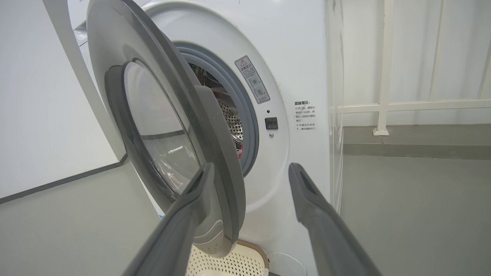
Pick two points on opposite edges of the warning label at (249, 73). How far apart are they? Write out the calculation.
Real span ≈ 8.1 cm
Opposite edges: (241, 58), (265, 101)
Span in pixels = sqrt((265 - 241)^2 + (101 - 58)^2) = 49 px
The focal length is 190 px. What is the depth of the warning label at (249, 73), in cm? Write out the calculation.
Depth = focal length * real span / span in pixels = 190 * 8.1 / 49 = 31.4 cm
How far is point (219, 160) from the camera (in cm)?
18.6
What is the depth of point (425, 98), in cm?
76.2
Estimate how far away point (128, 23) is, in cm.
19.4
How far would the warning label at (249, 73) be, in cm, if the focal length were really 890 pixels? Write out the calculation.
Depth = focal length * real span / span in pixels = 890 * 8.1 / 49 = 147.1 cm
